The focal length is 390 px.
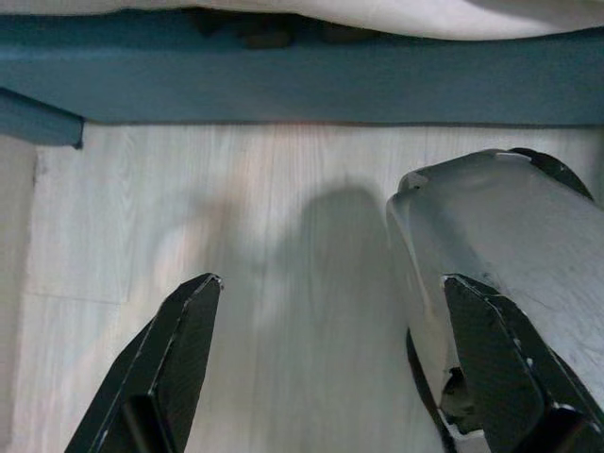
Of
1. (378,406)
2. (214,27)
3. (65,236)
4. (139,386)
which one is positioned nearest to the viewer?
(139,386)

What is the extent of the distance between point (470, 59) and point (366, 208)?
0.219 meters

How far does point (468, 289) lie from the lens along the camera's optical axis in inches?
3.90

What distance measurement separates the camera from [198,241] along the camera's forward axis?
508 mm

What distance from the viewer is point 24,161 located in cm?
52.5

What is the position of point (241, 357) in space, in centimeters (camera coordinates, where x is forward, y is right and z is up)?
(48.2, -7.9, -16.5)

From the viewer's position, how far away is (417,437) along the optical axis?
43.9cm

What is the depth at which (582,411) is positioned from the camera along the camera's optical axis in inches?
2.56

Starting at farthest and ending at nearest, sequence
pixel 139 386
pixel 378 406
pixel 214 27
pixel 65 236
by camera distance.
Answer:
1. pixel 65 236
2. pixel 378 406
3. pixel 214 27
4. pixel 139 386

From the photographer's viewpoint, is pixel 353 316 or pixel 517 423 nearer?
pixel 517 423

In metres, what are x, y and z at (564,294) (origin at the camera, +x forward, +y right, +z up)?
(0.123, 0.084, -0.022)

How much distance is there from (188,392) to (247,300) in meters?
0.412

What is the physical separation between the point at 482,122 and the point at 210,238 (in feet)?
1.207

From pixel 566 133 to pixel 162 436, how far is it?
526 mm

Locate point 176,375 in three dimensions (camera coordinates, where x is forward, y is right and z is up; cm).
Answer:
(7.7, -2.6, -3.0)

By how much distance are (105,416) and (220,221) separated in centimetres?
45.1

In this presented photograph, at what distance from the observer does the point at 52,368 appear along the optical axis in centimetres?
52.3

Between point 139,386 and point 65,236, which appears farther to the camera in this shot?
point 65,236

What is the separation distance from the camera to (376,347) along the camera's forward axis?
0.459 meters

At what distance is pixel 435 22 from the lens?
0.763 ft

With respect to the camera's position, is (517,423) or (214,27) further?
(214,27)

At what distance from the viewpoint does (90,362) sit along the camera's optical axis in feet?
1.691

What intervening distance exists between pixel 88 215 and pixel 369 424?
463mm
